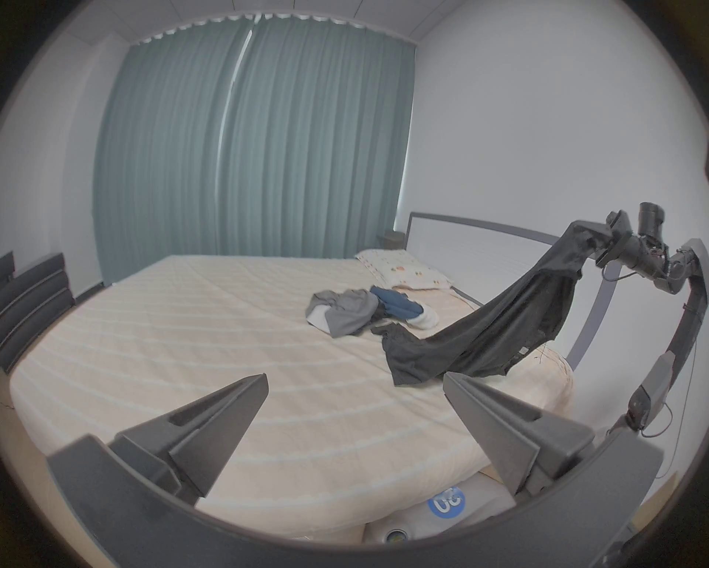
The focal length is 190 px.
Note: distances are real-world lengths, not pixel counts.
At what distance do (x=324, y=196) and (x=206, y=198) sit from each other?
105.1 cm

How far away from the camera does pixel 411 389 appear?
0.417m

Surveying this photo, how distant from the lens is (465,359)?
378 mm

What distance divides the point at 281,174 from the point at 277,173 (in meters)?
0.030

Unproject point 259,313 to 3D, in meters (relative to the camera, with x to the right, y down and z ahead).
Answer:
(-0.337, 0.105, 0.636)

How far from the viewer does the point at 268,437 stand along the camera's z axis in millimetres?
266

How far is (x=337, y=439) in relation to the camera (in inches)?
11.34

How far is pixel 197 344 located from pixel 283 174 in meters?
1.511

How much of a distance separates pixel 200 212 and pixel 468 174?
2.083 meters

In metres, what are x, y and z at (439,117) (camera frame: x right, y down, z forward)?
(0.675, -1.312, 1.130)

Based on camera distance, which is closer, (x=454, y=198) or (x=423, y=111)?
(x=454, y=198)

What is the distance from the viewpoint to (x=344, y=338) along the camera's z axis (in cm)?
57.8

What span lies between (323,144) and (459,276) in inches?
59.98

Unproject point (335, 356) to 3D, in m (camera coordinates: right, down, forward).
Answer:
(-0.052, 0.198, 0.502)

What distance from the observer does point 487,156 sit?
0.819 meters

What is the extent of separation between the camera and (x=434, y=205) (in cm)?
130.4

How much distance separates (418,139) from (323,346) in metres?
1.846

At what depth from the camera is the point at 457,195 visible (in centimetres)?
108.7

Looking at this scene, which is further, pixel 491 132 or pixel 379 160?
pixel 379 160

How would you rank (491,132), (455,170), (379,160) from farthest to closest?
(379,160), (455,170), (491,132)

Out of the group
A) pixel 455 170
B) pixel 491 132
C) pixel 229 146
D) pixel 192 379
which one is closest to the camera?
pixel 192 379

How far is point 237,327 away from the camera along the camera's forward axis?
54.1 centimetres

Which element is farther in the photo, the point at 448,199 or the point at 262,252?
the point at 262,252
